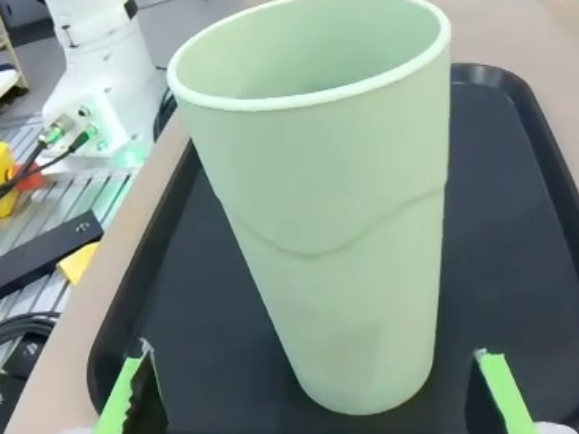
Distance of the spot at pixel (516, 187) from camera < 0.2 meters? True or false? false
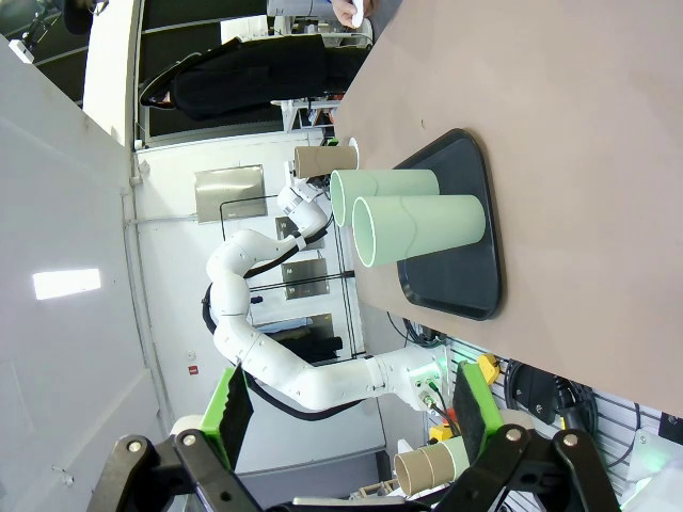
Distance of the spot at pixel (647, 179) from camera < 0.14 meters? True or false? false
